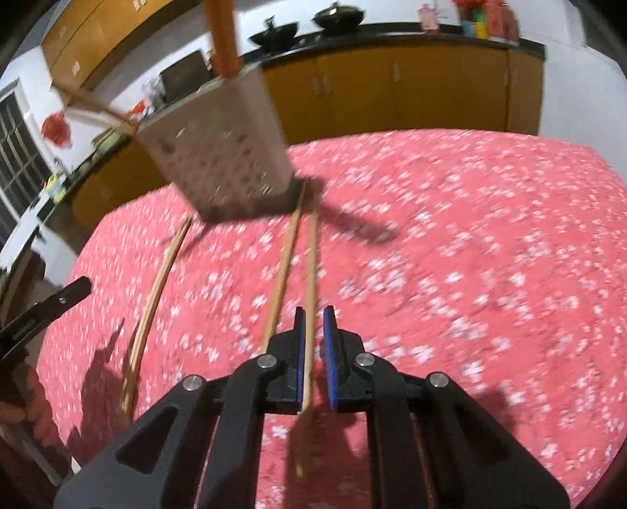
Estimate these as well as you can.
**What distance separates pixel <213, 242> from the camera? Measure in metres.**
0.245 m

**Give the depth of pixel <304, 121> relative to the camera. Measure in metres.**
1.198 m

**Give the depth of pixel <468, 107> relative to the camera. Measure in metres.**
1.010 m

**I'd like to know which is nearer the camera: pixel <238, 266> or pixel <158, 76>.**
Pixel <238, 266>

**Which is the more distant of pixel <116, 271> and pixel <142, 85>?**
Pixel <142, 85>

